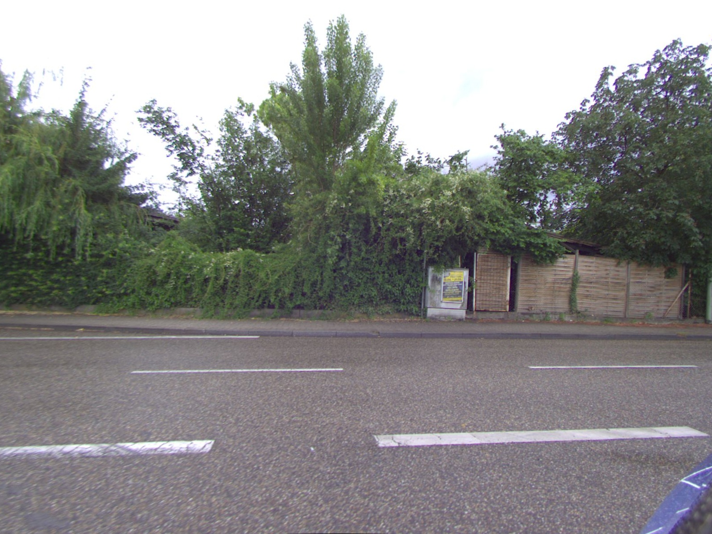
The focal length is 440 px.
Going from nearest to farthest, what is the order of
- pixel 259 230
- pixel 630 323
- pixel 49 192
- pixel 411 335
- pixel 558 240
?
pixel 411 335 < pixel 49 192 < pixel 630 323 < pixel 558 240 < pixel 259 230

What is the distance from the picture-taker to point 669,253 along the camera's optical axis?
14.0m

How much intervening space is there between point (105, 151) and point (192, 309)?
5.09 m

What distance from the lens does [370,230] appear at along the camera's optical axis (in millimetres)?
12365

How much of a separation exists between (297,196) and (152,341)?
5664mm

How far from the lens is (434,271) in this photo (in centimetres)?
1237

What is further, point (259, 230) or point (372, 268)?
point (259, 230)

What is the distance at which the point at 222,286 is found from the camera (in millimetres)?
12321

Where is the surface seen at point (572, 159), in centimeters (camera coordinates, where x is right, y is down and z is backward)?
(738, -355, -1536)

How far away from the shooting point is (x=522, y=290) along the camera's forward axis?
526 inches

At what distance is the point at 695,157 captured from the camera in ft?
41.5

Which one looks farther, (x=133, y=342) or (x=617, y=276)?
(x=617, y=276)

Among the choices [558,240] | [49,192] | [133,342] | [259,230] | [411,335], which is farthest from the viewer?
[259,230]

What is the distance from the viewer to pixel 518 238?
41.3 feet

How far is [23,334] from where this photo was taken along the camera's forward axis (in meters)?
9.23

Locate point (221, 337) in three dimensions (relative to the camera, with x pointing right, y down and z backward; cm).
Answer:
(-288, 145, -939)

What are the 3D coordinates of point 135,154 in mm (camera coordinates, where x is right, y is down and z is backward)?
(-6021, -2945, -11800)

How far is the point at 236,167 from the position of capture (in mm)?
17242

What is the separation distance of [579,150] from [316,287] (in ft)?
32.3

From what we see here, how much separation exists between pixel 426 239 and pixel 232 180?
28.3ft

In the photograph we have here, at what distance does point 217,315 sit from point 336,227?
13.1 feet

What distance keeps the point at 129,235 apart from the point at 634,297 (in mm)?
15869

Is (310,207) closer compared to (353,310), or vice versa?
(353,310)
